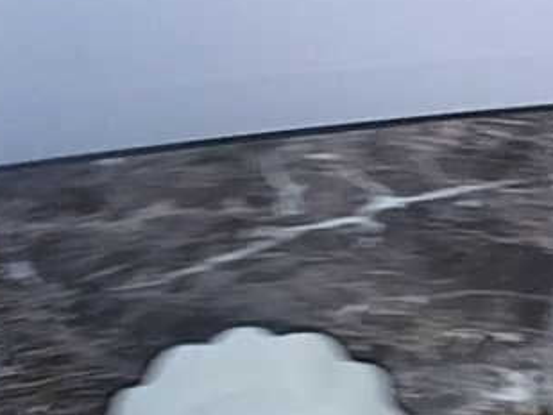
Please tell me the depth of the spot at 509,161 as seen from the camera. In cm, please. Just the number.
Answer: 44.2
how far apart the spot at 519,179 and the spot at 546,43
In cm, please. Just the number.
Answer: 14.1
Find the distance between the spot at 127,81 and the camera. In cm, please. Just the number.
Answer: 47.1
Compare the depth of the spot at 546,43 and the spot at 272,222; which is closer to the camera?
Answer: spot at 272,222
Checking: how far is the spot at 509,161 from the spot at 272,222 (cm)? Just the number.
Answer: 18.6
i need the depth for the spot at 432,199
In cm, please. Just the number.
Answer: 41.8
